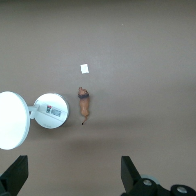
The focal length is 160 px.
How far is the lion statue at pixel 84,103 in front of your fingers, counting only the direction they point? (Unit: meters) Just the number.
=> 0.329
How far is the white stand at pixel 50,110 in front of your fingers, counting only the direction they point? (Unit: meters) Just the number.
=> 0.365
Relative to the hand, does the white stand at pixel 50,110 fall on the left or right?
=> left
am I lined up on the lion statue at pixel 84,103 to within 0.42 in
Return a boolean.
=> false
